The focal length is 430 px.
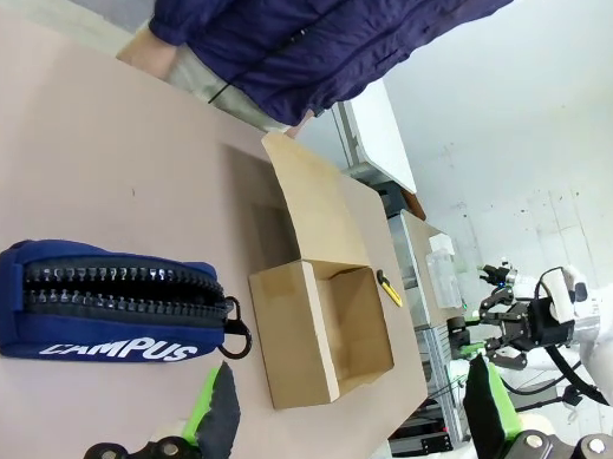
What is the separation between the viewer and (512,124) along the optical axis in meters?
3.101

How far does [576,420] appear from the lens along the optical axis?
2704 mm

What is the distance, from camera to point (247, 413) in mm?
478

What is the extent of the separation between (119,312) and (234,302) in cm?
13.4

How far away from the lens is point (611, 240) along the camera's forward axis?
2740 millimetres

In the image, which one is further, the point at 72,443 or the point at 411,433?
the point at 411,433

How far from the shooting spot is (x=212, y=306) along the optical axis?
344mm

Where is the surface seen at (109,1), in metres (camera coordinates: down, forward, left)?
(-0.927, 1.436, 0.808)

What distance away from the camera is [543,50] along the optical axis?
223.6cm

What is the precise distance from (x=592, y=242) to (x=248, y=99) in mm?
3138

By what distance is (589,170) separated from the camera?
2868 mm

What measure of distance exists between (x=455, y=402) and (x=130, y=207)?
1.861 m

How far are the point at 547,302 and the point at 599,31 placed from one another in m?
2.511

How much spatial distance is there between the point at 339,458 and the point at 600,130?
343.8 cm

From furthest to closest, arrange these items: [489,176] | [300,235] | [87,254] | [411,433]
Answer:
[489,176] → [411,433] → [300,235] → [87,254]

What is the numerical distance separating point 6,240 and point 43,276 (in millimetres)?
96

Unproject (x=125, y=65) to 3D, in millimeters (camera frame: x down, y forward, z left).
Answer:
(-202, 468, 224)

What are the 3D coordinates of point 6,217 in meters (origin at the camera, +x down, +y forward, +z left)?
(-0.012, 0.295, 0.251)

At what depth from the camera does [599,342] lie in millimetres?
560

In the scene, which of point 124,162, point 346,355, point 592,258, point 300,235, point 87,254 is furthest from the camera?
point 592,258

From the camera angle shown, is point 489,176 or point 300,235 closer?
point 300,235

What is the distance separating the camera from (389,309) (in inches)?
39.69

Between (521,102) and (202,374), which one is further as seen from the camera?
(521,102)
